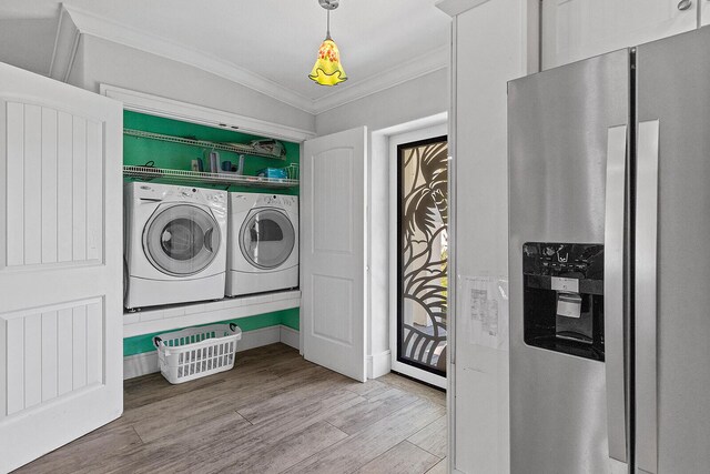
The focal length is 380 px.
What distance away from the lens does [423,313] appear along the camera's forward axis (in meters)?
3.00

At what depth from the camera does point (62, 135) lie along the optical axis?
82.2 inches

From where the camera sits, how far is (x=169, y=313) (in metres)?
2.70

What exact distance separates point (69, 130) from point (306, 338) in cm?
232

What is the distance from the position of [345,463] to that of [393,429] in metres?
0.43

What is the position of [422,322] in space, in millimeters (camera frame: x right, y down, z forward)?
(533, 678, 3021)

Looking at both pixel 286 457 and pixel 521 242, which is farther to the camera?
pixel 286 457

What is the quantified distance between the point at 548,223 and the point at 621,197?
0.21m

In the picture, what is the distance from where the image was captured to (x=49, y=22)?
2379mm

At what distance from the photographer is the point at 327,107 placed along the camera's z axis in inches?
137

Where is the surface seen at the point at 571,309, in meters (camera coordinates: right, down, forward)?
(0.65, 0.21, 1.13)

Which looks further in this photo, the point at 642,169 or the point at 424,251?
the point at 424,251

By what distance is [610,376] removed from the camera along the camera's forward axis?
40.2 inches

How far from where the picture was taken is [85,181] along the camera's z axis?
2189mm

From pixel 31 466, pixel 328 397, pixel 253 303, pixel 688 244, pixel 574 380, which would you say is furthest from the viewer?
pixel 253 303

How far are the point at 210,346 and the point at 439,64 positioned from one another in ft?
9.02

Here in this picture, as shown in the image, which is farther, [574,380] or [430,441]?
[430,441]

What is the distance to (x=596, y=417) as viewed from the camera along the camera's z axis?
1072 mm

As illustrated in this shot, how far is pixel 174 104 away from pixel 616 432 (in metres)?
3.00

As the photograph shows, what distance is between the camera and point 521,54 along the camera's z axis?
55.6 inches

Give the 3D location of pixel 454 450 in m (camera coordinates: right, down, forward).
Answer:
(0.43, 0.92, 1.65)

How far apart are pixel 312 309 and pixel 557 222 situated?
8.34 feet

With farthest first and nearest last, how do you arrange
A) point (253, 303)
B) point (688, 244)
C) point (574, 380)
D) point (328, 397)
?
point (253, 303) > point (328, 397) > point (574, 380) > point (688, 244)
